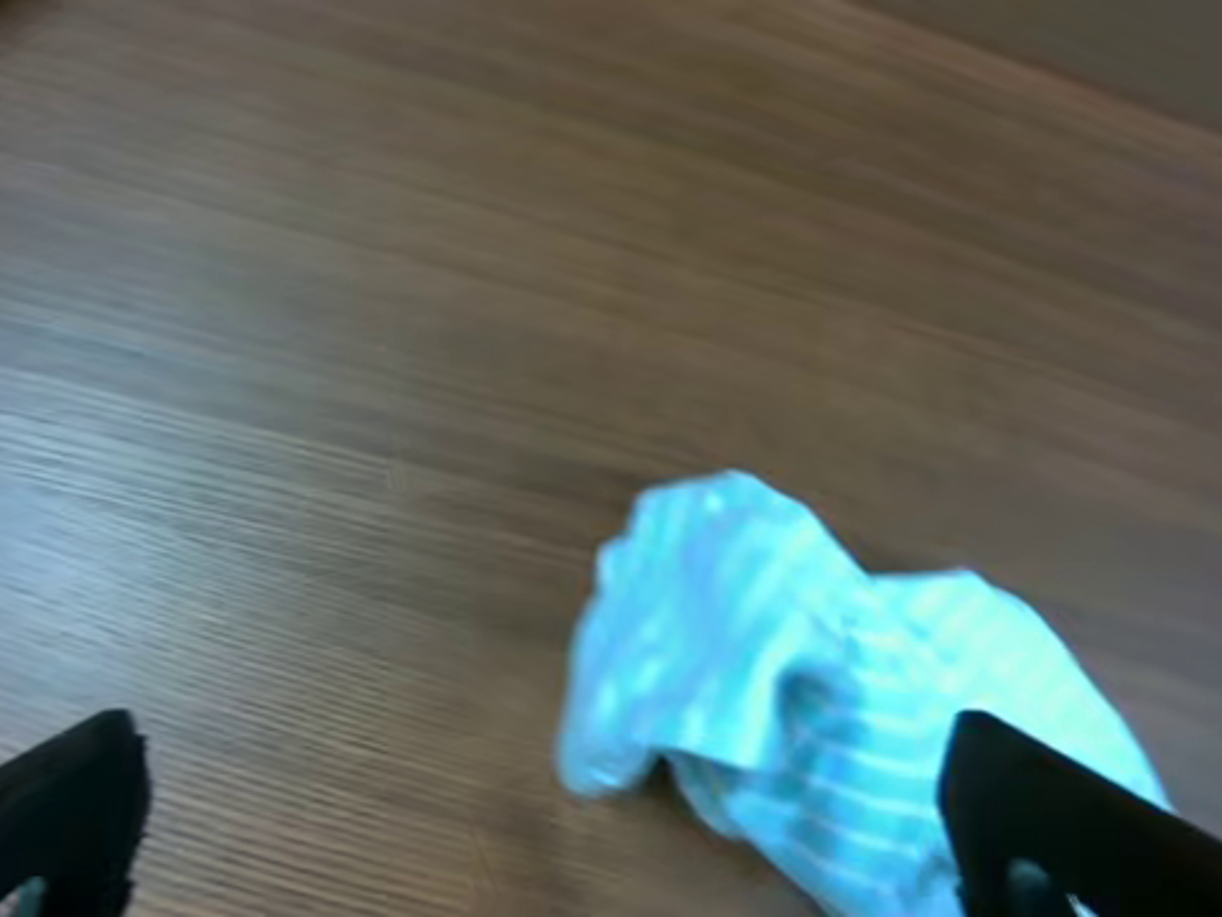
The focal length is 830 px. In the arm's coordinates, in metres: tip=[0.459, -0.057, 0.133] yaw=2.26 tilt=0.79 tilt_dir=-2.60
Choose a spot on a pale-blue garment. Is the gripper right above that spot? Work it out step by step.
Pale-blue garment: pixel (780, 671)
Going straight down, the gripper lands at: (473, 743)
Offset right in the picture ~ 0.062 m
Offset up in the picture ~ 0.016 m
Picture right, in the arm's axes = (cos(yaw), sin(yaw)) = (cos(2.26), sin(2.26)) = (-0.636, 0.772)
Picture up, in the arm's axes = (-sin(yaw), cos(yaw)) = (-0.772, -0.636)
Move = offset right * picture right + offset up * picture up = 0.062 * (-0.636, 0.772) + 0.016 * (-0.772, -0.636) = (-0.052, 0.038) m
New position = tip + move = (0.459, -0.057) + (-0.052, 0.038) = (0.407, -0.019) m
Distance to move = sqrt((-0.052)**2 + 0.038**2) = 0.064 m
Lined up (within 0.02 m)? 0.064 >= 0.02, so no
